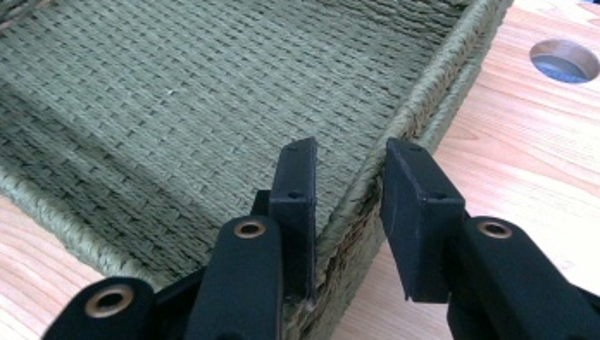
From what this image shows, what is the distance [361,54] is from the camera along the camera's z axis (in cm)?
28.1

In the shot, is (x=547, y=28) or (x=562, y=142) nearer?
(x=562, y=142)

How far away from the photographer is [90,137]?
0.264 m

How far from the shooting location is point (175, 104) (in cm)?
27.4

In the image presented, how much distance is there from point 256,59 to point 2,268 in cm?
20.9

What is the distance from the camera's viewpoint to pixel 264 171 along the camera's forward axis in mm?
239

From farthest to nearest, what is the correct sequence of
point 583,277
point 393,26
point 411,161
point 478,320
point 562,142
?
point 393,26 → point 562,142 → point 583,277 → point 411,161 → point 478,320

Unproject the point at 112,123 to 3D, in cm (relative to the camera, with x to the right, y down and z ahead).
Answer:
(-13.3, -3.3, 27.0)

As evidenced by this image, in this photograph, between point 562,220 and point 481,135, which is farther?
point 481,135

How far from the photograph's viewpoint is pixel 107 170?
0.813 ft

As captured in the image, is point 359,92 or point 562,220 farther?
point 359,92

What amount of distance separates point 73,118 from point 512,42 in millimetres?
343

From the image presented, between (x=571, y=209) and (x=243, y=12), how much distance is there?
0.282 metres

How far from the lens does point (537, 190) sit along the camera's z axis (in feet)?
0.721

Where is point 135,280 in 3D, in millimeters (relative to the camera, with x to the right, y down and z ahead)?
(-27, 18, 64)

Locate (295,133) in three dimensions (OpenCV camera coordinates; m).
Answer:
(-0.003, -0.025, 0.252)

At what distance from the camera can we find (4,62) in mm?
310

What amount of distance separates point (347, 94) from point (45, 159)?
210mm

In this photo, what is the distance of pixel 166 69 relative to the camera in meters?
0.295

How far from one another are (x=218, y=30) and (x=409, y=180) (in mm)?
277

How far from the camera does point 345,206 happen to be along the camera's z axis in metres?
0.099

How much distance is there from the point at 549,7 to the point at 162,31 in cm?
33.5

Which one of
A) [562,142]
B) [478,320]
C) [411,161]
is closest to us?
[478,320]
